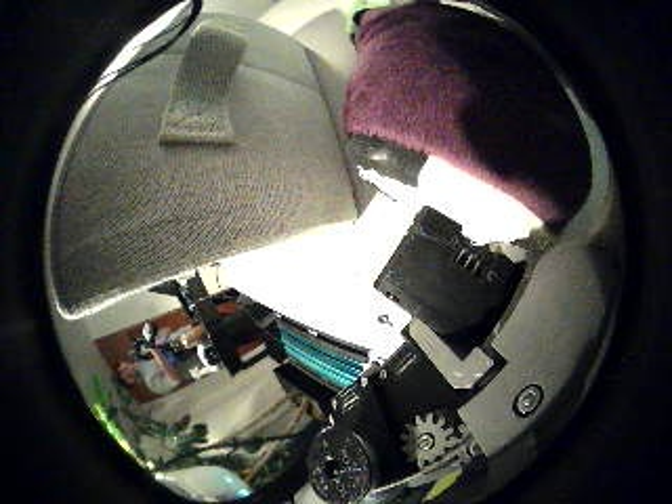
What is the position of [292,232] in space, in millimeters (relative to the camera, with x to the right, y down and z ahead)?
(-17, -7, 65)

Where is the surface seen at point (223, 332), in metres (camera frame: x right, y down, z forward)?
(-0.518, 0.401, 0.599)

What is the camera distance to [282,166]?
6.2 cm

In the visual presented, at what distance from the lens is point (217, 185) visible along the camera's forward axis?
0.133ft

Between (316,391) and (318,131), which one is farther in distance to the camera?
(316,391)

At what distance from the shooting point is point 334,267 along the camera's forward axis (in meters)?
0.138

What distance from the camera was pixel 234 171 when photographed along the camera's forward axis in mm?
45

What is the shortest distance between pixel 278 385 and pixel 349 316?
2.315 metres

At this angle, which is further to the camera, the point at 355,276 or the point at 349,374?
the point at 349,374

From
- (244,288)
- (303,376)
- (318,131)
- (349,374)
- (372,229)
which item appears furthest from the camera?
(303,376)

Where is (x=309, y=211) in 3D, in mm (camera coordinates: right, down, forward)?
(-11, -18, 73)

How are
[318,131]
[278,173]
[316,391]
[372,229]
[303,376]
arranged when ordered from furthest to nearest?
[303,376]
[316,391]
[372,229]
[318,131]
[278,173]

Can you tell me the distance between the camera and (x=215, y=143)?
0.129 feet

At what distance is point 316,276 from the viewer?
154mm

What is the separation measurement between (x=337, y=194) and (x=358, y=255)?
0.165 ft

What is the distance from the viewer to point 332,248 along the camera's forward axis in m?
0.135

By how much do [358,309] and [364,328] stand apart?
0.020 meters

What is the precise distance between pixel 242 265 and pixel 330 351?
0.717ft

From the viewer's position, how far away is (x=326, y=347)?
0.807ft

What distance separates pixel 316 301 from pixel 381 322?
2.82 inches

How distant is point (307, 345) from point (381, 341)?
21.6 cm

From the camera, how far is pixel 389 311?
0.115 metres

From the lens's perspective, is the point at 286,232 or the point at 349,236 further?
the point at 349,236
